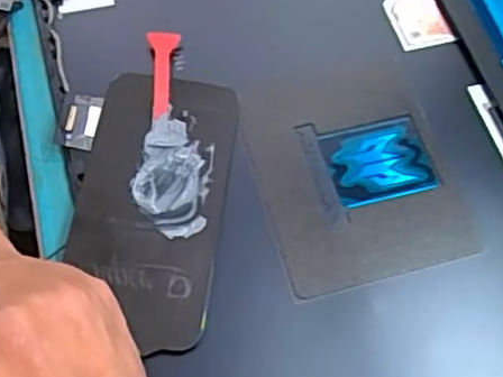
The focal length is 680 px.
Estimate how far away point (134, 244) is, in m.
0.322
